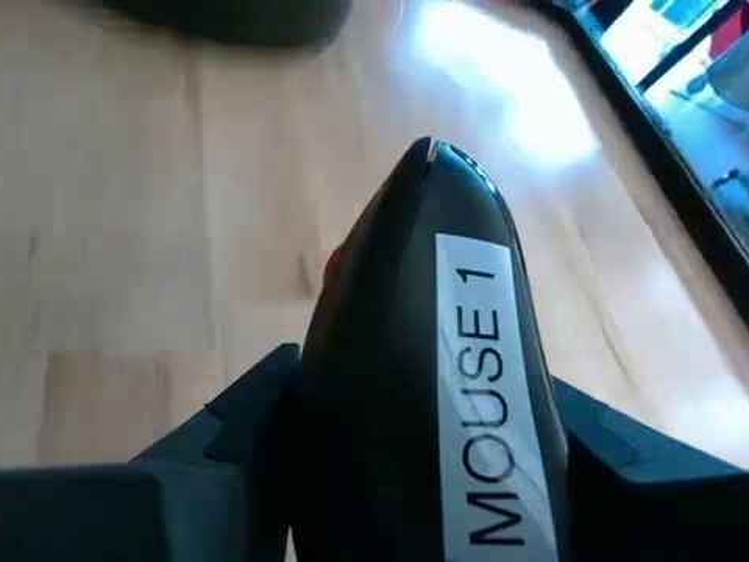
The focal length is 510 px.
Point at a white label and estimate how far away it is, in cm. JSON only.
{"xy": [496, 501], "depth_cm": 5.6}
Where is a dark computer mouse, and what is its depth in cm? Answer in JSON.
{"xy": [239, 22], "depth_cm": 22.4}
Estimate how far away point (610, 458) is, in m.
0.06
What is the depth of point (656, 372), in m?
0.26
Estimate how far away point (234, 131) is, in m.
0.20
